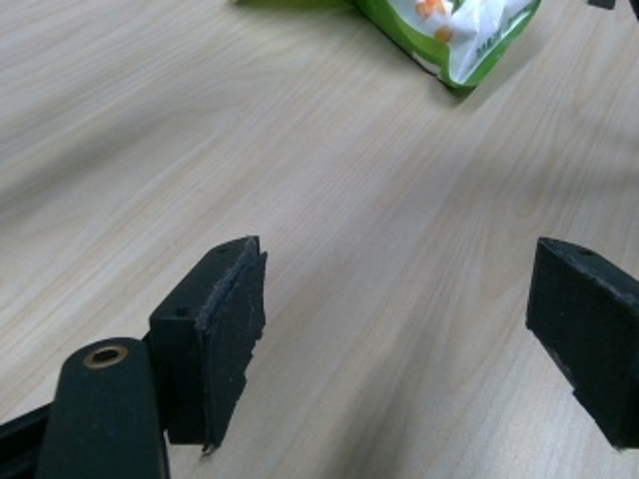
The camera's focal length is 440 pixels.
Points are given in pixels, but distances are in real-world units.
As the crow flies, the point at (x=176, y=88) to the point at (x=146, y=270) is 13 centimetres.
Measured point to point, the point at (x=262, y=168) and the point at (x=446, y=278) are 10 centimetres apart.
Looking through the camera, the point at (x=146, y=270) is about 18 centimetres away.
